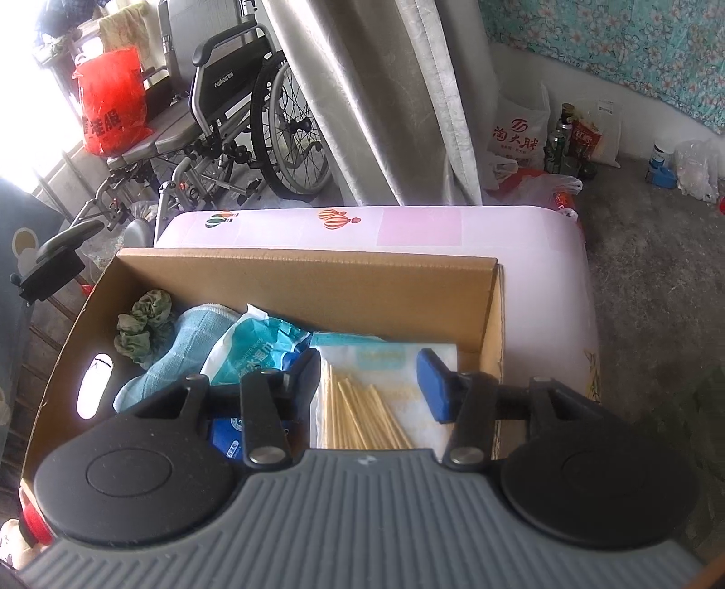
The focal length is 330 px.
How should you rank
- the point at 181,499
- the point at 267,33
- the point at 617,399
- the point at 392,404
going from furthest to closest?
the point at 267,33, the point at 617,399, the point at 392,404, the point at 181,499

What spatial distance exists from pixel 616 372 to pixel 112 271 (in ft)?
3.249

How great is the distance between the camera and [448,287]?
201 millimetres

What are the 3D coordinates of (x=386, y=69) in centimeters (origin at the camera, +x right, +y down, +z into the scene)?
(3.7, -38.7, 54.6)

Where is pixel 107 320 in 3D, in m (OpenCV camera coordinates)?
(-0.279, 0.045, 0.288)

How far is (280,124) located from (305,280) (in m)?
0.862

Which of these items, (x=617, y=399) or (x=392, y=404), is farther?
(x=617, y=399)

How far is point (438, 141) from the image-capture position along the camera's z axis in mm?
648

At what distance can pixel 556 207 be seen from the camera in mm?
807

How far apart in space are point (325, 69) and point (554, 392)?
2.007 ft

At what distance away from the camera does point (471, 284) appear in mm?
195

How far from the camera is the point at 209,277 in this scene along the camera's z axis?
10.47 inches

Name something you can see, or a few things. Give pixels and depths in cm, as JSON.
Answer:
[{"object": "blue-and-white wet wipes pack", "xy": [258, 345], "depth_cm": 27.4}, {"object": "light blue checked cloth", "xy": [181, 354], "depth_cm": 26.8}, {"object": "crumpled green cloth", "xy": [143, 329], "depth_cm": 29.5}, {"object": "open cardboard box", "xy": [308, 281], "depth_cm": 23.2}, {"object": "pink table", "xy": [408, 227], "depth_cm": 38.7}]

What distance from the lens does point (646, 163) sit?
103.9 centimetres

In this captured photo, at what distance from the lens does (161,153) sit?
0.700 metres

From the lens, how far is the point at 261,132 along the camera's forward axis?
2.802 feet

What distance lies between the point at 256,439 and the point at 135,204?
50.13 inches

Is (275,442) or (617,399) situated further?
(617,399)
